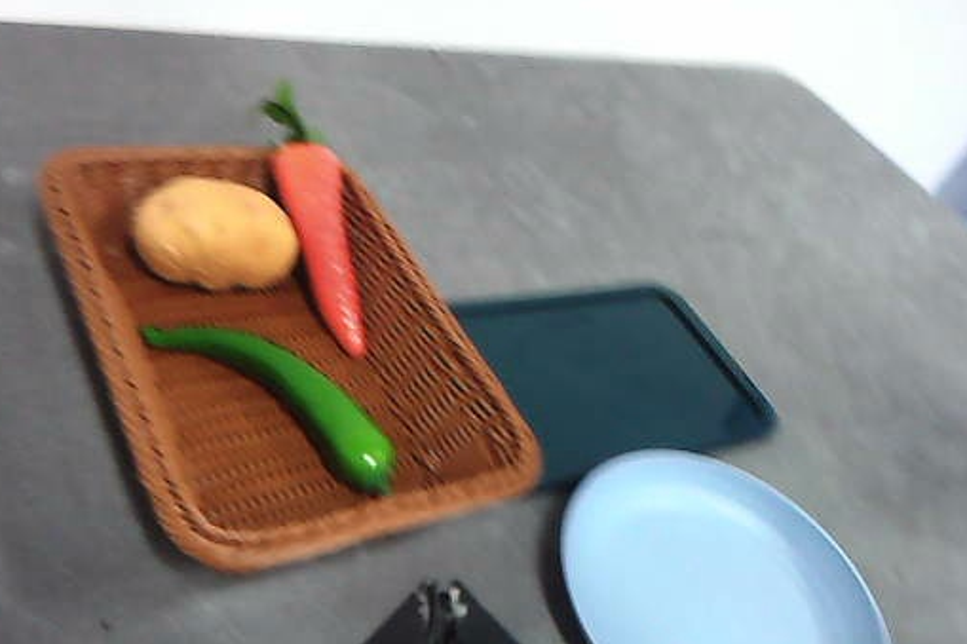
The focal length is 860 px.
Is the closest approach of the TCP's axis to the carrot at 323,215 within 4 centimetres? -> Nope.
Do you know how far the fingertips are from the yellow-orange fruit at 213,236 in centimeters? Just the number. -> 39.4
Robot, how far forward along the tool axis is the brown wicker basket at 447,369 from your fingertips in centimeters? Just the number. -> 34.9
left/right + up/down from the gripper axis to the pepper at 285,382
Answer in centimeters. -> left: 8.3 / down: 6.2
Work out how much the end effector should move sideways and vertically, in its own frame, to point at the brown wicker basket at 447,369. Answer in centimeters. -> right: 0.3 / down: 6.2
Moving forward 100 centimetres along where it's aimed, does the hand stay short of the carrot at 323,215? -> Nope.
